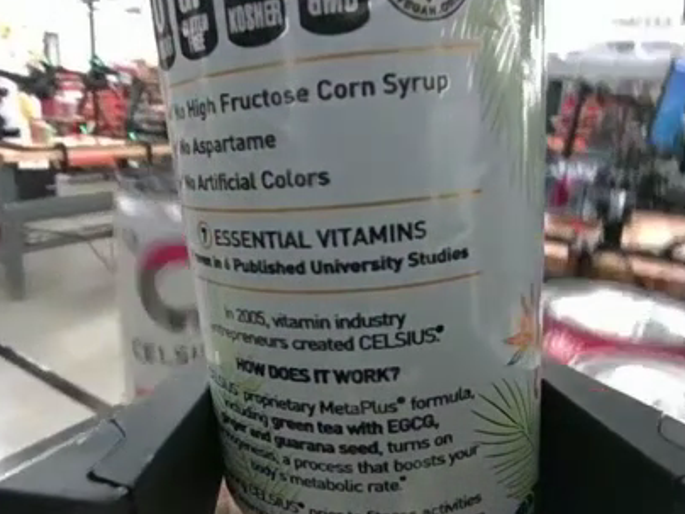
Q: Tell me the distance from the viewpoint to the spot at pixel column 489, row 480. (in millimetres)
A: 74
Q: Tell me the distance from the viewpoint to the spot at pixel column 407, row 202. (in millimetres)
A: 64
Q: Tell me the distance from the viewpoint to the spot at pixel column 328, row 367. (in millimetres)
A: 68
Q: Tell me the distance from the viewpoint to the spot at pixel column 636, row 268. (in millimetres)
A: 1444
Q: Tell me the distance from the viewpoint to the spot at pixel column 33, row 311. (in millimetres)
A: 2948
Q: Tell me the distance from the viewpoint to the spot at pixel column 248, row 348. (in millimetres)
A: 72
